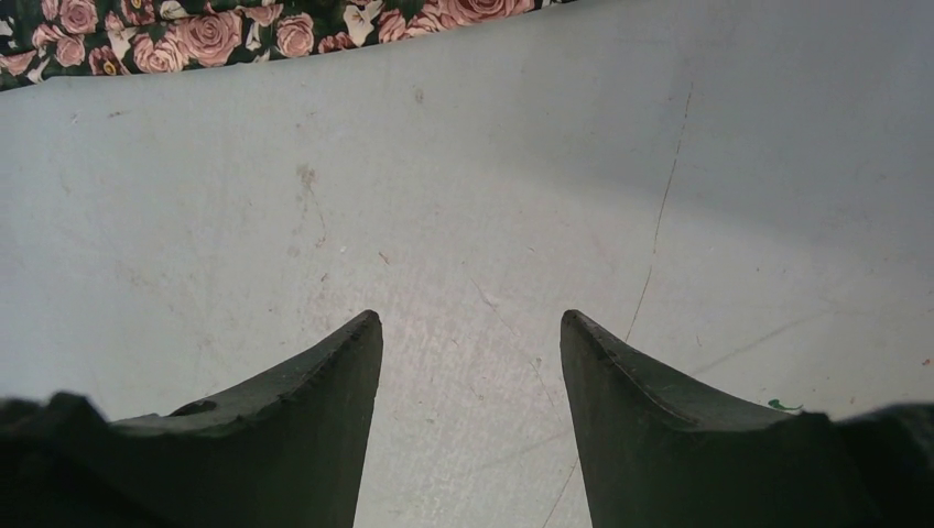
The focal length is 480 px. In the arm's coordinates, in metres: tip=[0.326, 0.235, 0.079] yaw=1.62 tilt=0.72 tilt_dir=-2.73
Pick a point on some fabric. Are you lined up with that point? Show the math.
Fabric: at (66, 37)
Where the gripper would land, going straight down: (517, 270)
Offset right in the image ≈ -0.236 m
Offset up in the image ≈ 0.116 m
Image right, in the arm's axes = (cos(yaw), sin(yaw)) = (cos(1.62), sin(1.62)) = (-0.049, 0.999)
Image up, in the arm's axes = (-sin(yaw), cos(yaw)) = (-0.999, -0.049)
Move = offset right × image right + offset up × image up = -0.236 × (-0.049, 0.999) + 0.116 × (-0.999, -0.049) = (-0.104, -0.241) m
New position = tip + move = (0.326, 0.235) + (-0.104, -0.241) = (0.222, -0.006) m
Distance to move = √((-0.104)² + (-0.241)²) = 0.262 m
Lined up (within 0.02 m)? 0.262 ≥ 0.02, so no
